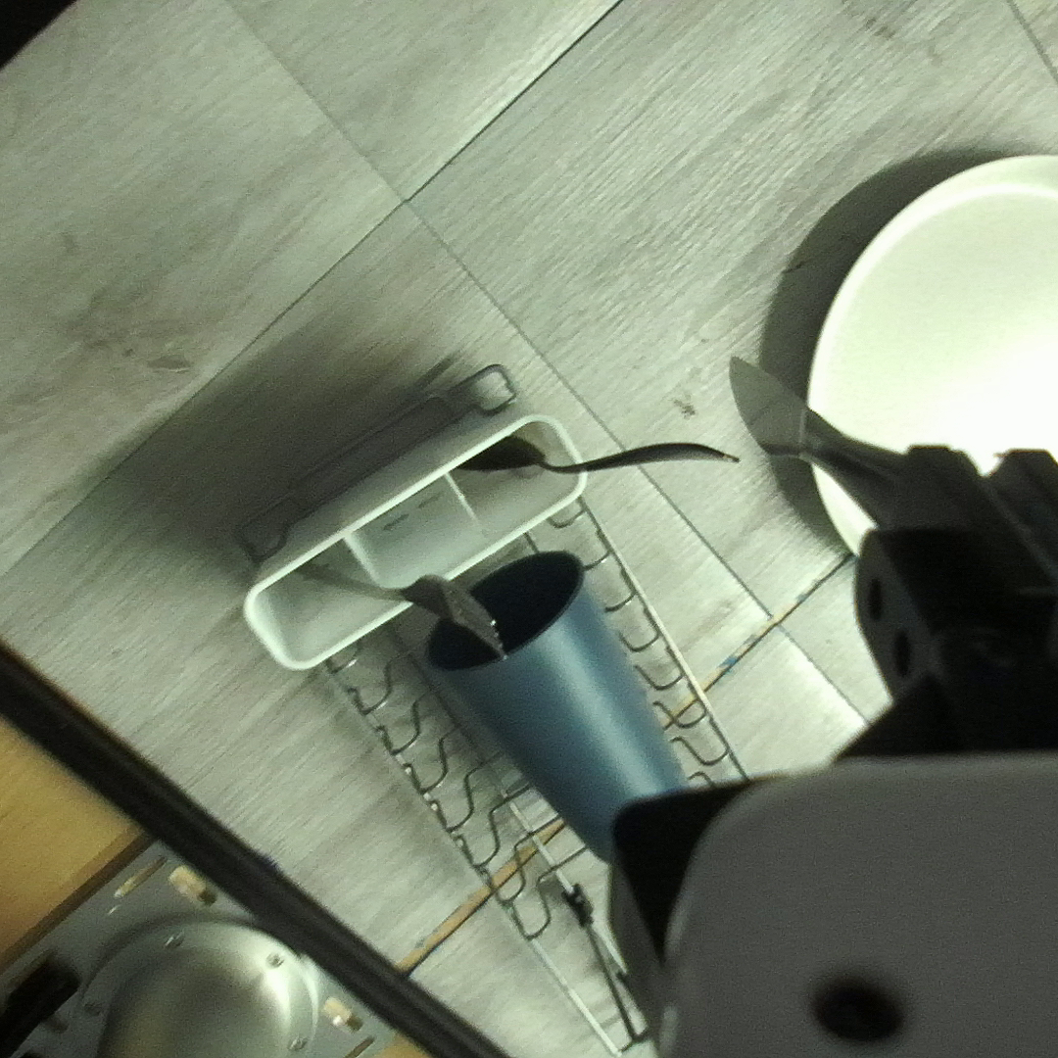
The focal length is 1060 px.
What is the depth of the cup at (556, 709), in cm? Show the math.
True size ~ 7.6 cm
Endpoints: (509, 753), (624, 647)
Size in pixels = sqrt((624 - 509)**2 + (753 - 647)**2) = 156 px
Distance from the camera = focal length * true size / size in pixels = 1060 * 7.6 / 156 = 51.6 cm
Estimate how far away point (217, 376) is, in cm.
53.2
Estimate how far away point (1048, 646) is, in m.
0.119
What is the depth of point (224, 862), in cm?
59.3
